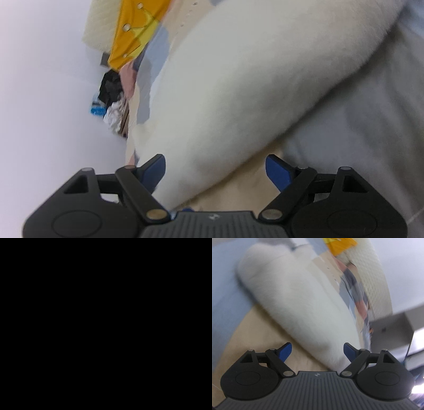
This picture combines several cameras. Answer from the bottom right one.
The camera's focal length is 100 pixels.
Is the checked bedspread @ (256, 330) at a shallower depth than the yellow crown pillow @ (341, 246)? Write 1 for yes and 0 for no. 1
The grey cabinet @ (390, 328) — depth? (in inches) 61.7 inches.
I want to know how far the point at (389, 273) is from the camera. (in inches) 39.3 inches.
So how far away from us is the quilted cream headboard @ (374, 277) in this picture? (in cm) 104.5 centimetres.
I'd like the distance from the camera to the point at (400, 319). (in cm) 136.9 centimetres.
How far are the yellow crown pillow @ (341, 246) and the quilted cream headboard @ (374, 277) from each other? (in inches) 23.8 inches.
